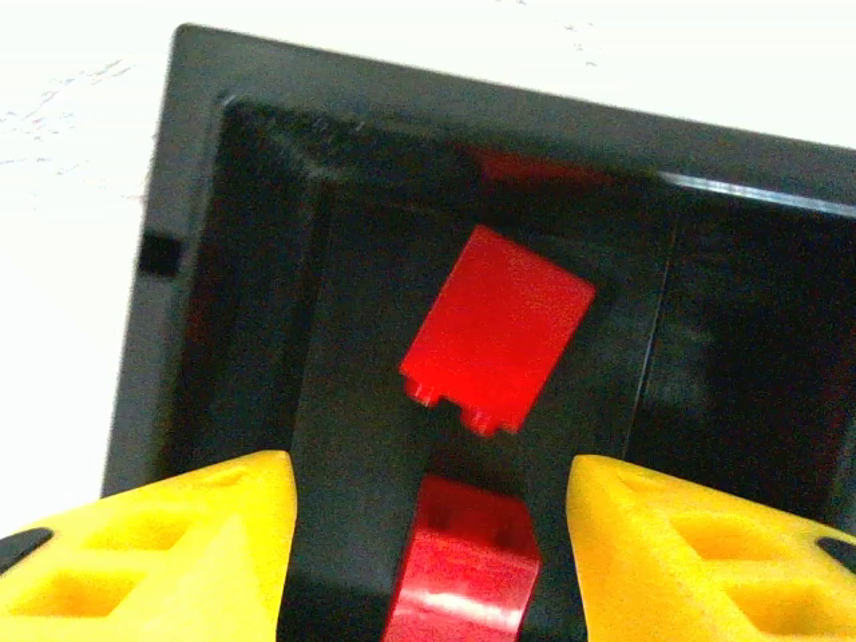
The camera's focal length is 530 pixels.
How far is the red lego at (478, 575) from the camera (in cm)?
12.5
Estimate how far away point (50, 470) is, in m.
0.166
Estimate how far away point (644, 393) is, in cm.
14.9
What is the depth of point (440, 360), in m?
0.122
